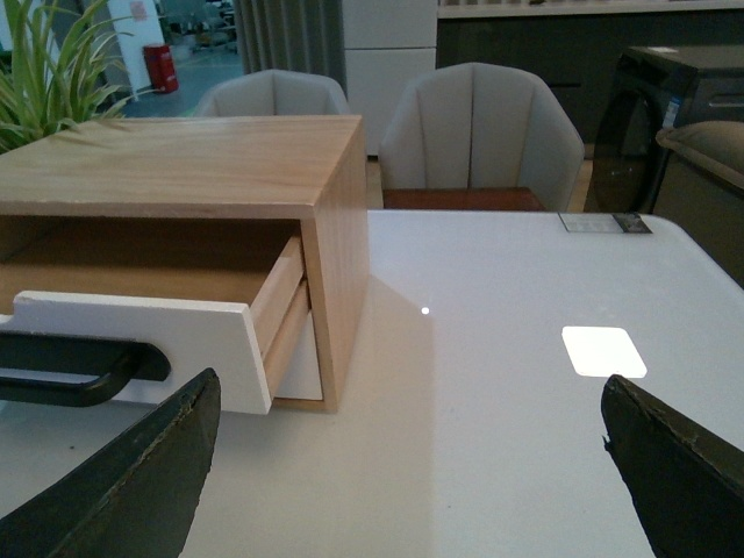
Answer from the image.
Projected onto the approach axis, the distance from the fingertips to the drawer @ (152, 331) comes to 0.134 metres.
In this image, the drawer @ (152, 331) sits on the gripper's left.
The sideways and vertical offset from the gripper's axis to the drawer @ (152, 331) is 0.131 metres to the left and 0.083 metres down.
